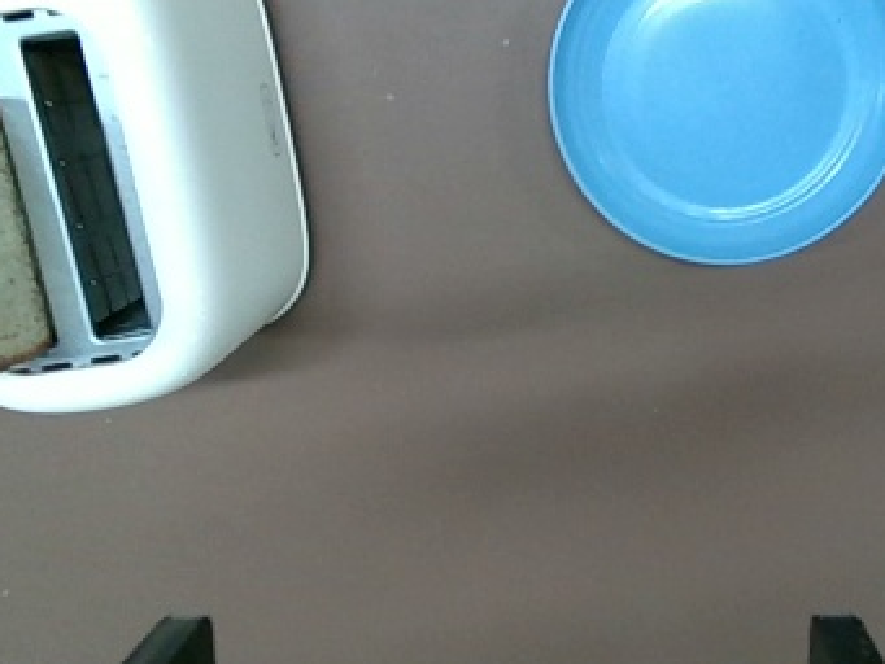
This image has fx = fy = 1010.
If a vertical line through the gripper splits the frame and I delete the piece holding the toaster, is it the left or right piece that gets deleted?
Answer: left
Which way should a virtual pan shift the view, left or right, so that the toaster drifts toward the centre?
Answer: left
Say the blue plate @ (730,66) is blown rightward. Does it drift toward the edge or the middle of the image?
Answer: the edge
